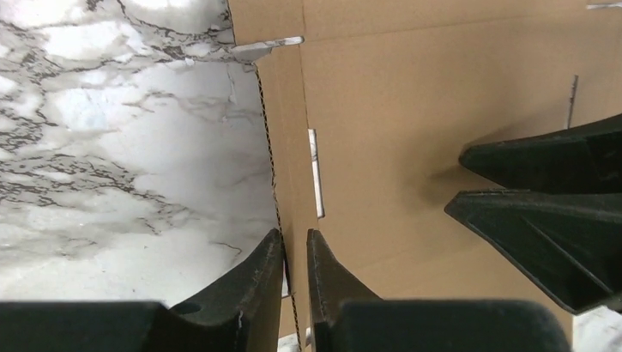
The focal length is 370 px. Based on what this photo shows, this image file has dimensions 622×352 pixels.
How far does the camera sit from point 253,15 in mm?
159

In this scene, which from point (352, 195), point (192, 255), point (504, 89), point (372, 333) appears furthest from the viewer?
point (504, 89)

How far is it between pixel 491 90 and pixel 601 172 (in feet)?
0.244

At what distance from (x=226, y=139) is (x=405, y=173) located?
0.107 meters

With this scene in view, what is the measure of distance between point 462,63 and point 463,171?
6.6cm

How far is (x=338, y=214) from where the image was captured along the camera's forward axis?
0.208 m

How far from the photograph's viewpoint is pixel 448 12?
199mm

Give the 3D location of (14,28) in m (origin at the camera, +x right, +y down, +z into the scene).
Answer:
(-0.103, -0.051, 0.131)

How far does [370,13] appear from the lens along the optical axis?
182 mm

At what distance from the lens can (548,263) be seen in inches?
7.15

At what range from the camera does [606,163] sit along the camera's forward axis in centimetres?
19.2

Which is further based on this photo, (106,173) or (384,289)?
(384,289)

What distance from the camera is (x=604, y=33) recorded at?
0.816ft

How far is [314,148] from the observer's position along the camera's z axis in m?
0.191

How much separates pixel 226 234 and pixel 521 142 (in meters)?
0.170

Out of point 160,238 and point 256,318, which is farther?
point 160,238

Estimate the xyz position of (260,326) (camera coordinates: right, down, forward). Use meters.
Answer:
(-0.011, 0.032, 0.078)

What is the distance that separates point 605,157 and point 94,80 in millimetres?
243

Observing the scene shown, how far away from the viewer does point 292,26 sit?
0.550ft

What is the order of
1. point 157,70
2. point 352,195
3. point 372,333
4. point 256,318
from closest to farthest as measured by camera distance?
point 372,333 < point 256,318 < point 157,70 < point 352,195

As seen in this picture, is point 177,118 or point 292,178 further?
point 292,178

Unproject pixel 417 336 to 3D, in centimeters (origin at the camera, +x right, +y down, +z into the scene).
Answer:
(0.9, 1.4, 3.1)

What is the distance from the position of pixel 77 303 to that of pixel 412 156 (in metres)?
0.202
